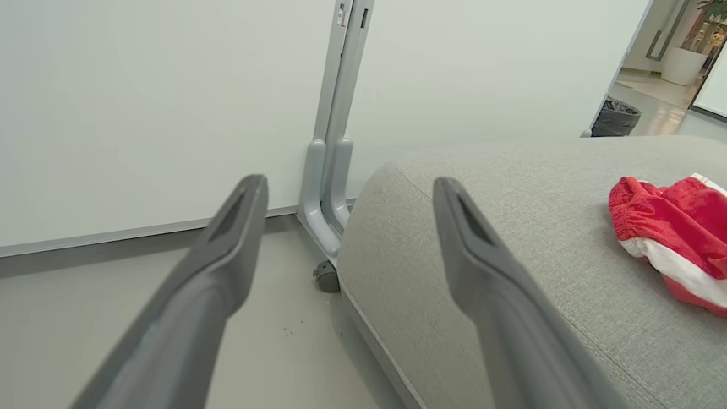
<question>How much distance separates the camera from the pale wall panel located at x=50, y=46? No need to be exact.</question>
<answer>Seen from the camera, the pale wall panel located at x=50, y=46 lies at a depth of 51 cm.</answer>
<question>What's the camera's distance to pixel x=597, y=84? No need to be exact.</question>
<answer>Seen from the camera, pixel x=597, y=84 lies at a depth of 129 cm.</answer>
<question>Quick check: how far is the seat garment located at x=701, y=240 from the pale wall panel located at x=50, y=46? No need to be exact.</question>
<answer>As the crow flies, the seat garment located at x=701, y=240 to the pale wall panel located at x=50, y=46 is 78 cm.</answer>
